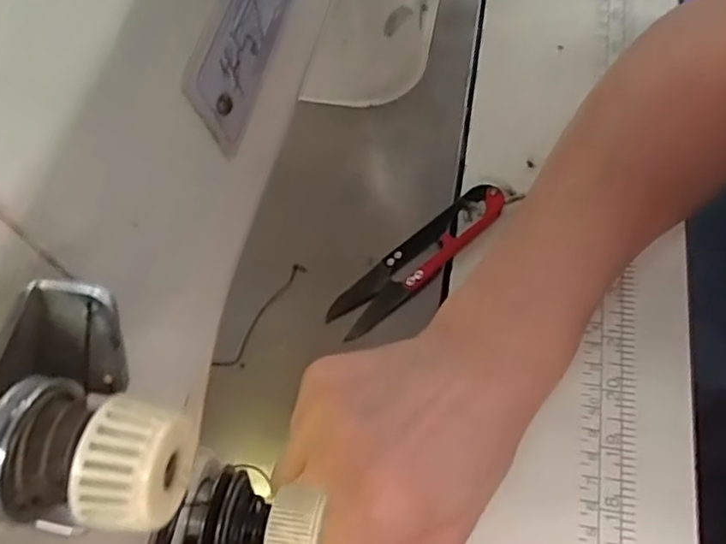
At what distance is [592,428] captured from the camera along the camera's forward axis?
0.283 meters

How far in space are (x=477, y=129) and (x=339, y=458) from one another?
321 mm

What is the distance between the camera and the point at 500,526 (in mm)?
269

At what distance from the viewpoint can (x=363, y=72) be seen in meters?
0.348

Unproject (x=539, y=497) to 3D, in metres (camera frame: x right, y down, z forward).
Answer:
(0.075, 0.095, 0.273)

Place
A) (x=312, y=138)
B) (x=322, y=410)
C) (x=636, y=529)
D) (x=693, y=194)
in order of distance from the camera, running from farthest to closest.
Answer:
(x=312, y=138) > (x=693, y=194) > (x=636, y=529) > (x=322, y=410)

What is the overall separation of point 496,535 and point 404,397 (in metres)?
0.079

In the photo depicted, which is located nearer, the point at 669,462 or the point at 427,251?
the point at 669,462

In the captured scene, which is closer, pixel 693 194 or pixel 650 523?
pixel 650 523

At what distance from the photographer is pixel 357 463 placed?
0.721 ft

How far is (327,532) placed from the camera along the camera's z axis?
217 mm

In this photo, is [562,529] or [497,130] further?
[497,130]

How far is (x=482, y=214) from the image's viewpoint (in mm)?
329

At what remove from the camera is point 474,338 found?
260mm

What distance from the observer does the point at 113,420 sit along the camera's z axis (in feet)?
0.256

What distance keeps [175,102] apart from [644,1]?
0.376m

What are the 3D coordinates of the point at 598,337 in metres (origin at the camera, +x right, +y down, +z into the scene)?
(0.110, 0.031, 0.300)

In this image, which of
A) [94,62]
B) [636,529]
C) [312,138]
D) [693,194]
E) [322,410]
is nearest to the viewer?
[94,62]

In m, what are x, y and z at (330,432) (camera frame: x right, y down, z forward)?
(-0.011, 0.056, 0.230)

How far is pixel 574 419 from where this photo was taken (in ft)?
0.938

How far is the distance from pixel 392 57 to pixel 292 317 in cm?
14.7

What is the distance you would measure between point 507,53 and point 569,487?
0.258m

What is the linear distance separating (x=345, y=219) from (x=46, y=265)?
14.64 inches
